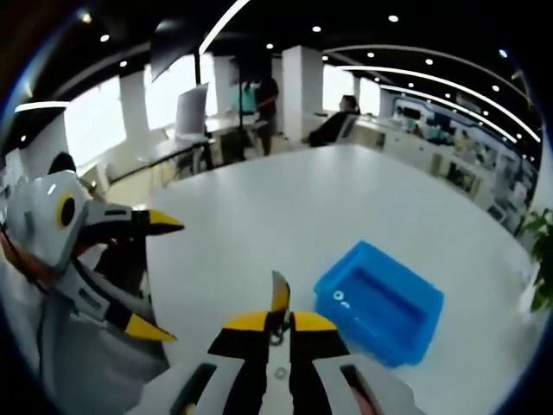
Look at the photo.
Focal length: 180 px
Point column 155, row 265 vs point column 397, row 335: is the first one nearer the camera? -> no
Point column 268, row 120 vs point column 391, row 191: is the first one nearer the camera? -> no
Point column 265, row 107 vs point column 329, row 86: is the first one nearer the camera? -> yes
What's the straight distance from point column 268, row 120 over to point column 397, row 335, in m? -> approximately 2.562 m
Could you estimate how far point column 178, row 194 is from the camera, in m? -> approximately 0.513 m
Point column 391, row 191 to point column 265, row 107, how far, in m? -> approximately 2.166 m
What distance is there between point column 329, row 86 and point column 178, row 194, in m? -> approximately 4.860 m
